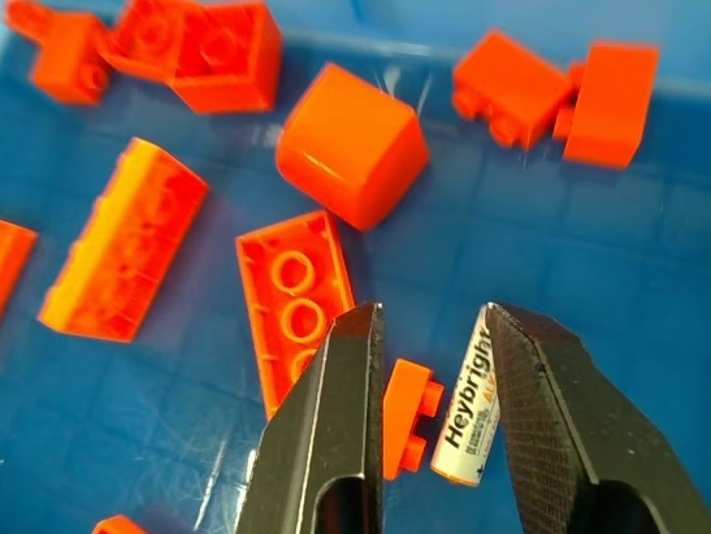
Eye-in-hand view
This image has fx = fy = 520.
Q: From this vantage point, how far off is the battery at (467, 412)? Use centimeters. A rough figure will do. Reply in plain English.
A: The camera is 14 centimeters from the battery at (467, 412).
Q: What is the true 3D distance from the spot at (452, 191) to the spot at (87, 445)? Use centimeters. A rough figure will do. Reply in plain English.
A: 15 centimeters
Q: i need the depth for the spot at (542, 387)
Use centimeters. A rough figure will do. Reply in plain English.
A: It's 7 centimeters away.
Q: what depth is the spot at (452, 191) at
Use centimeters. A rough figure will do. Reply in plain English.
A: It's 17 centimeters away.
Q: For this photo, is the spot at (386, 133) or the spot at (87, 445) closer to the camera? Reply in plain English.
A: The spot at (386, 133).
Q: Camera-wise, the spot at (221, 101) or the spot at (668, 174), which is closer? Reply in plain English.
A: The spot at (668, 174) is closer to the camera.
Q: What is the distance between the camera and the spot at (126, 292)? Use centimeters. A rough figure will do. Reply in plain English.
A: Approximately 17 centimeters.
